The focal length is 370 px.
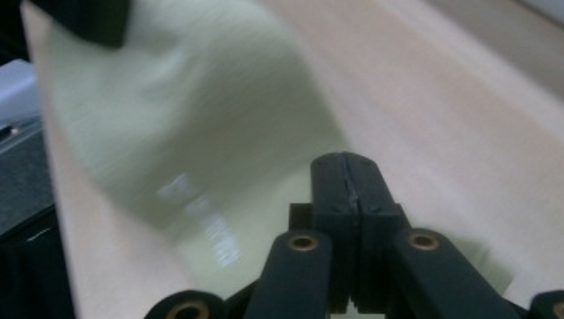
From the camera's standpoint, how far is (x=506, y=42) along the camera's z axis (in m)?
0.160

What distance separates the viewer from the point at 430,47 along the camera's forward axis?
0.170 metres

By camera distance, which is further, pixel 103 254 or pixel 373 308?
pixel 103 254

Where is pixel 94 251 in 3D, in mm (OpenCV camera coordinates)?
(-79, 39, 159)

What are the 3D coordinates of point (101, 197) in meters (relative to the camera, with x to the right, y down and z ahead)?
(-0.082, 0.017, 0.173)

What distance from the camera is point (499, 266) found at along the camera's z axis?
0.116 m

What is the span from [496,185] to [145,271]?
0.139m

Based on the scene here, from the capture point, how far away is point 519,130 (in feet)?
0.451

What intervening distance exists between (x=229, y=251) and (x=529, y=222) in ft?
0.340

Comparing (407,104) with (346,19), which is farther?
(346,19)

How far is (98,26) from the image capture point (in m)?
0.084

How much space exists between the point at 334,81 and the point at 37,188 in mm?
1133

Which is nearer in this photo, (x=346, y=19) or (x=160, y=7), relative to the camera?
(x=160, y=7)

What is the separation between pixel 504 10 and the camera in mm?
169

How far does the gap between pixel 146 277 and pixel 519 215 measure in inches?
5.55

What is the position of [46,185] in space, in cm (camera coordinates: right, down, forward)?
(-65.1, 7.2, 105.1)

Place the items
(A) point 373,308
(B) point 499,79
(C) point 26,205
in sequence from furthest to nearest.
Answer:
(C) point 26,205 > (B) point 499,79 > (A) point 373,308

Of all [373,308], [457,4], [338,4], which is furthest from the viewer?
[338,4]

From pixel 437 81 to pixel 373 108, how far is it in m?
0.031

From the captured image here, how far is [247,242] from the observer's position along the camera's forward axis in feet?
0.401

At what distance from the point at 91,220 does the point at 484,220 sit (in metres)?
0.162

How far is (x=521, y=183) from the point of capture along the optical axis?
0.127m

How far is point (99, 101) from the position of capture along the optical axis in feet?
0.393
